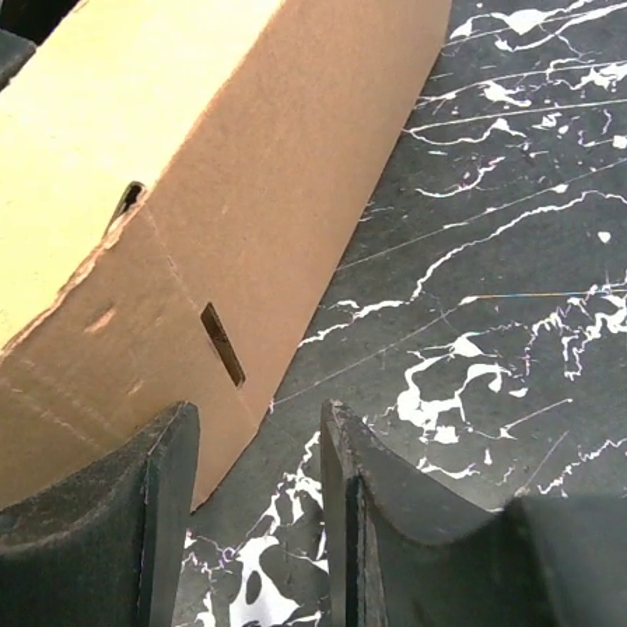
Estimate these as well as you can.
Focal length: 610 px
### Relative to the hand, does the cardboard at pixel (164, 185) fall on the left or right?
Relative to the end effector, the cardboard at pixel (164, 185) falls on the left.

### I need the approach-axis distance from the fingertips to the cardboard at pixel (164, 185). (Unit: centimeters)
Ignoring sideways offset, the cardboard at pixel (164, 185) is ahead of the fingertips along the gripper's pointing direction by 0.8 centimeters.

